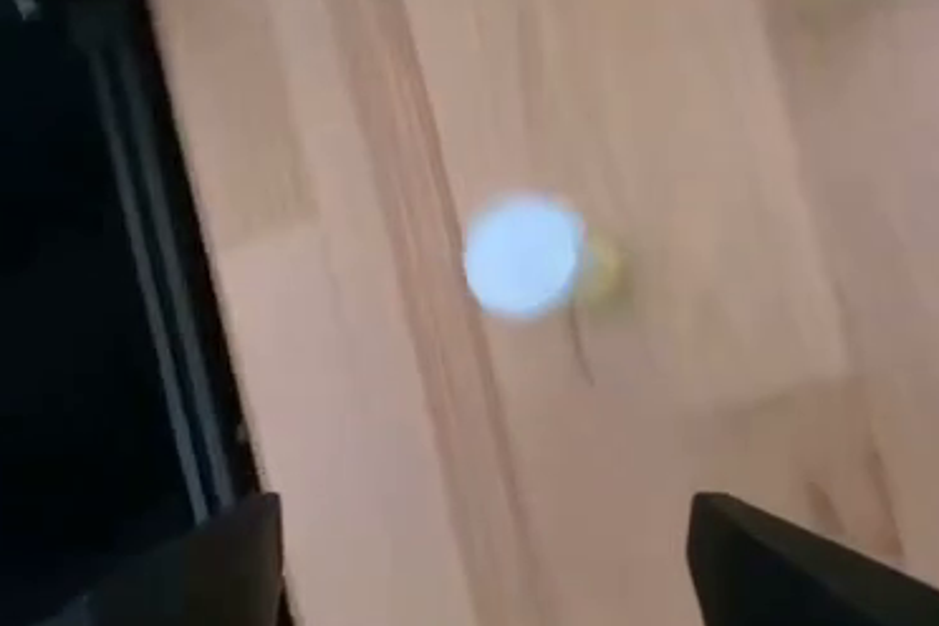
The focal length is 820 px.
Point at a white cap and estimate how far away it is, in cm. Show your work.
Location: (523, 236)
Edge pixels: (526, 195), (526, 319)
Apparent size = 319 − 195 = 124 px
Physical size ≈ 2.7 cm
Depth = focal length × physical size ÷ apparent size = 820 × 2.7 ÷ 124 = 17.9 cm
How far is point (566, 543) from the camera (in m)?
0.241
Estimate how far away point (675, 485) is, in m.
0.225
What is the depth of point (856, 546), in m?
0.206
